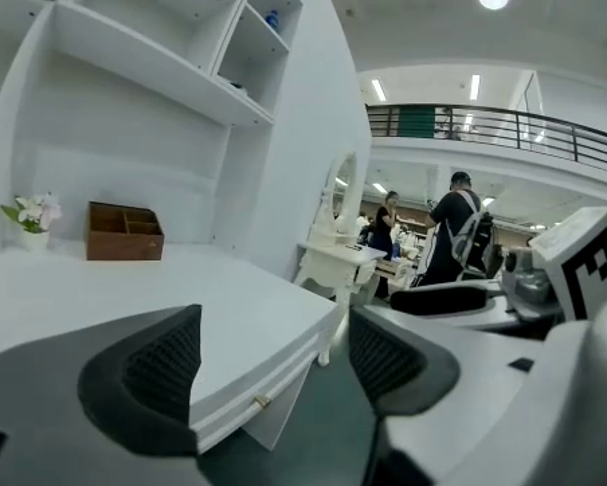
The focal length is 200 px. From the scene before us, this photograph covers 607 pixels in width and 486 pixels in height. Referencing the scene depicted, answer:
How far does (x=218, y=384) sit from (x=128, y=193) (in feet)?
2.053

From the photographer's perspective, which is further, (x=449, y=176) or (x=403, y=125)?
(x=403, y=125)

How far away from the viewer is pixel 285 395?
62.1cm

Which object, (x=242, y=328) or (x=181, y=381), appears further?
(x=242, y=328)

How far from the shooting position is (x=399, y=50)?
3.118 metres

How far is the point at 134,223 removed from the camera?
43.1 cm

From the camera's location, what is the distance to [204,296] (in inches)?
15.62

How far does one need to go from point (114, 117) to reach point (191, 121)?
0.276 meters

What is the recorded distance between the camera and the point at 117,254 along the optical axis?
37.2cm

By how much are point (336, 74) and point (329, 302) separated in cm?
165.0

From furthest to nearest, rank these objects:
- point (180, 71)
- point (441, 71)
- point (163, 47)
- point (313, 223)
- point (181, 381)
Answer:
1. point (441, 71)
2. point (313, 223)
3. point (180, 71)
4. point (163, 47)
5. point (181, 381)

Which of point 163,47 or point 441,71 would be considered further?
point 441,71

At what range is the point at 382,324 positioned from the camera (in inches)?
2.98

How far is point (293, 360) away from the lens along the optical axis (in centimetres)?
39.2

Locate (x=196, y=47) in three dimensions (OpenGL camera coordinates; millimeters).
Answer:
(-315, 600, -397)

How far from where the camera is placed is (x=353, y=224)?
2330 mm

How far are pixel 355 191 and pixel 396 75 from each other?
4.009 metres

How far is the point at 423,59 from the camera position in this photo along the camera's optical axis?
3.028 metres

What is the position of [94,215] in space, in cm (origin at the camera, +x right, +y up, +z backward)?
(-54.1, 5.2, -36.5)

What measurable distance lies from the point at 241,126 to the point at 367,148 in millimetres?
1972

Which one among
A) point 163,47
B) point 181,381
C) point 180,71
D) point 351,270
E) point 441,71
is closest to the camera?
point 181,381

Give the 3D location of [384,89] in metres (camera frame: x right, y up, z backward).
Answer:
(2.063, 3.547, -3.907)

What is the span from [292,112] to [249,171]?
0.552 metres
